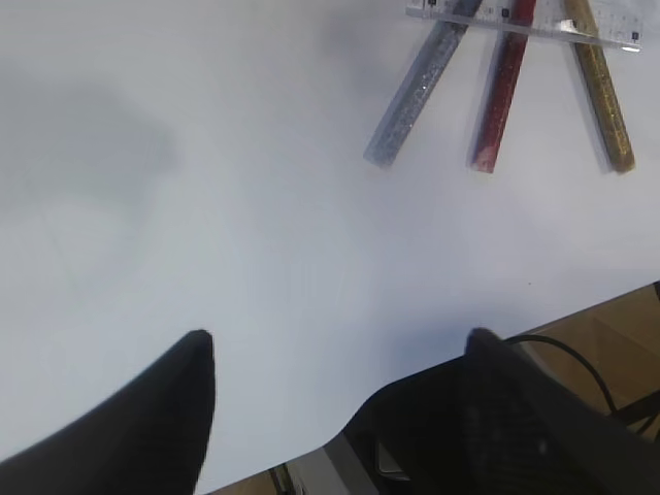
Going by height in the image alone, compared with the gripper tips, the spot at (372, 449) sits lower.
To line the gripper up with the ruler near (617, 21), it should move 7.7 inches right and 3.2 inches up.
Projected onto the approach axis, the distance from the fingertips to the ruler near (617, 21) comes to 11.3 inches.
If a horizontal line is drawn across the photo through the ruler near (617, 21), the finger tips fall below it.
